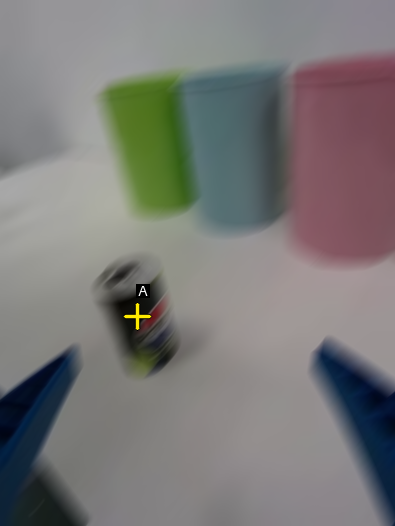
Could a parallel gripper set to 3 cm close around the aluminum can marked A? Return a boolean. False
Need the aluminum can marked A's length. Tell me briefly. Best guess, 11.2 cm.
